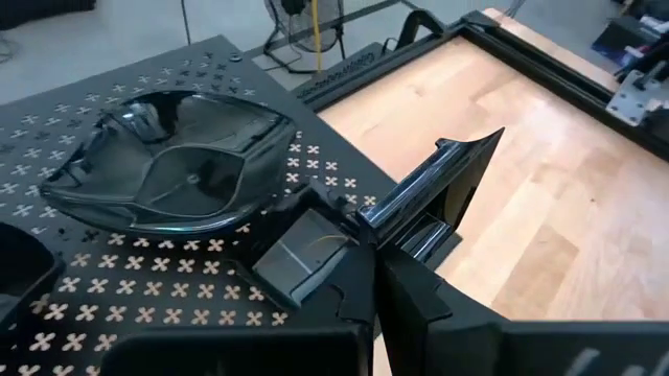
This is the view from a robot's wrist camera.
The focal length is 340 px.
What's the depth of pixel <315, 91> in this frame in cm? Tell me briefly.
It's about 45 centimetres away.
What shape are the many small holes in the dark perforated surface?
They are shaped like small crosses or Xs.
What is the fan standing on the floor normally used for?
It is normally used to move air and keep people or things cool.
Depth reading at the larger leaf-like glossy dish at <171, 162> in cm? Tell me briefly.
I'd say 16 centimetres.
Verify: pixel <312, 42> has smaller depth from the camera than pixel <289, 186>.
no
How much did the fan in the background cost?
The photo can't show what the fan cost.
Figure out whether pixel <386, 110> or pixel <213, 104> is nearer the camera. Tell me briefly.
Pixel <213, 104> is closest.
